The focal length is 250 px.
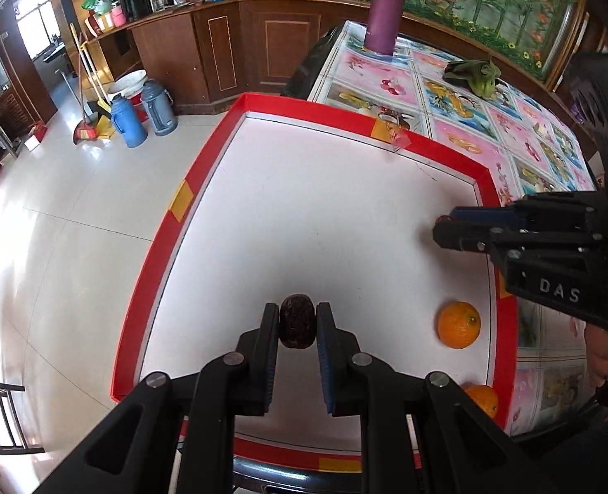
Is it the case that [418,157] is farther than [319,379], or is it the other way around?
[418,157]

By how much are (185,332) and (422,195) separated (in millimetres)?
218

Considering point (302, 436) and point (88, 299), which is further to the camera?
point (88, 299)

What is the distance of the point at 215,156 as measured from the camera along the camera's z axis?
18.4 cm

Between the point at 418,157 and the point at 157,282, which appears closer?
the point at 157,282

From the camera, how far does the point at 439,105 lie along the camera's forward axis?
0.987ft

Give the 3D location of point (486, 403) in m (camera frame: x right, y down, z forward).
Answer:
(0.122, 0.102, 0.111)

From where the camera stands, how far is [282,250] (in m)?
0.17

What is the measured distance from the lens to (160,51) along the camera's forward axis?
91.1cm

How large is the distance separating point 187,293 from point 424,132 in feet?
0.99

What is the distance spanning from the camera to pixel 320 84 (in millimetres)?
270

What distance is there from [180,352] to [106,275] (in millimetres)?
1115

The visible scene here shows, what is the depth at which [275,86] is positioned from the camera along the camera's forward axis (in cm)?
129.0

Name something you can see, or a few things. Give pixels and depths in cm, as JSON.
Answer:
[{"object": "red-rimmed white tray", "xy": [161, 239], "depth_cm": 14.0}, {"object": "dark wrinkled date", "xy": [297, 321], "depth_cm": 11.1}, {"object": "leafy green vegetable", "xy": [473, 77], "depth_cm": 31.5}]

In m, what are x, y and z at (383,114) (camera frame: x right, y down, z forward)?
(0.098, -0.162, 0.270)

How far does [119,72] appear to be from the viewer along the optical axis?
43.57 inches

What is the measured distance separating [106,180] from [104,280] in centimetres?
65.2

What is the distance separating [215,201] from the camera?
0.588ft
